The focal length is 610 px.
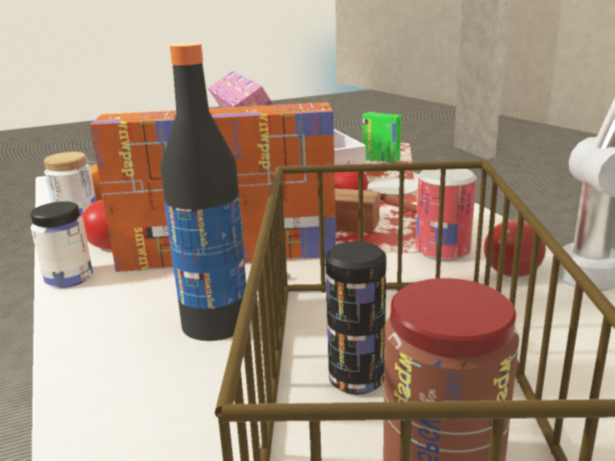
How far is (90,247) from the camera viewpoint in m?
0.897

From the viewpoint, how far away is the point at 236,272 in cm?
64.1

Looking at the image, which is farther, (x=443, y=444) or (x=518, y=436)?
(x=518, y=436)

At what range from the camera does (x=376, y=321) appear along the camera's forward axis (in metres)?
0.533

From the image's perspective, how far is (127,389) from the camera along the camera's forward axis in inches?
22.90

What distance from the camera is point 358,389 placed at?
0.555 metres

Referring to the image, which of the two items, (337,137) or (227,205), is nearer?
(227,205)

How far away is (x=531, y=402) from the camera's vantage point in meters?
0.300

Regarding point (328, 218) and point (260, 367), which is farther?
point (328, 218)

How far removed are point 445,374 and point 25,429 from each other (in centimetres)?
155.7

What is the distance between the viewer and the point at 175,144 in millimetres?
587

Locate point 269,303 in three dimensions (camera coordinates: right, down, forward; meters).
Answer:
(-0.034, 0.065, 0.542)

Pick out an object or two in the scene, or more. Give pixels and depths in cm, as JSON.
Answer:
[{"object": "jar", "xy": [61, 244], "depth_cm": 75.2}, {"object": "can", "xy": [454, 213], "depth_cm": 77.8}, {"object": "bottle", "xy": [202, 207], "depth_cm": 59.5}]

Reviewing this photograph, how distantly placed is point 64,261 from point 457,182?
499 millimetres

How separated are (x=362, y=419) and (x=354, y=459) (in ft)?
0.675

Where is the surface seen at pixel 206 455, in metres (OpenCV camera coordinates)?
(-0.082, 0.183, 0.497)

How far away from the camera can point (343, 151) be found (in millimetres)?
1060

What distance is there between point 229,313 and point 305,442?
0.184 m
